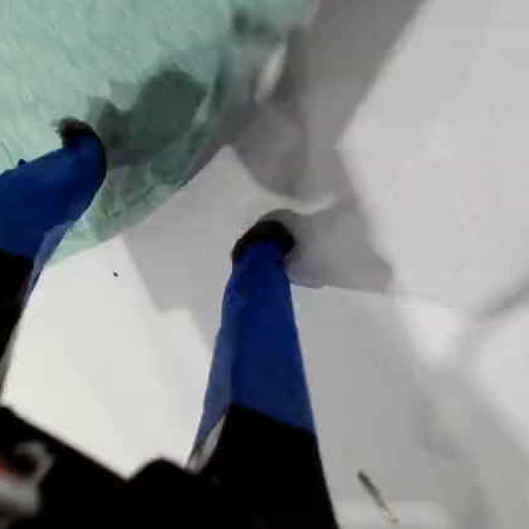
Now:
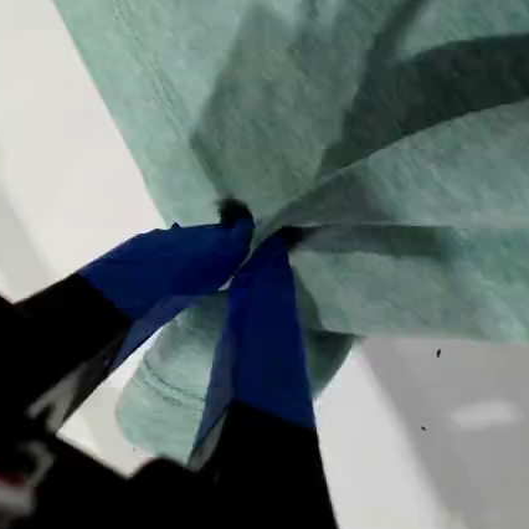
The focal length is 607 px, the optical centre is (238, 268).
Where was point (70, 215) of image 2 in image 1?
out of view
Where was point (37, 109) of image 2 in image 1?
out of view
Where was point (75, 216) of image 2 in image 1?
out of view
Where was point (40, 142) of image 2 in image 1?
out of view
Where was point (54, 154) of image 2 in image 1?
out of view
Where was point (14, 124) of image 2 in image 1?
out of view
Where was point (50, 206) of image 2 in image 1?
out of view
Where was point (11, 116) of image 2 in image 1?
out of view
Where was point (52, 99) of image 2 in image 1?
out of view
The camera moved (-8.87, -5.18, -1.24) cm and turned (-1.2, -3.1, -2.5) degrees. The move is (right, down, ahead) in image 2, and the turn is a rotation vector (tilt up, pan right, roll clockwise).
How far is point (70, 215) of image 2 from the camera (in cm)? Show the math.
In image 1: out of view, so can't triangulate
Estimated depth ≈ 22.9 cm
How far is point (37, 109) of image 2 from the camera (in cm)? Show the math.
In image 1: out of view, so can't triangulate
Estimated depth ≈ 21.5 cm
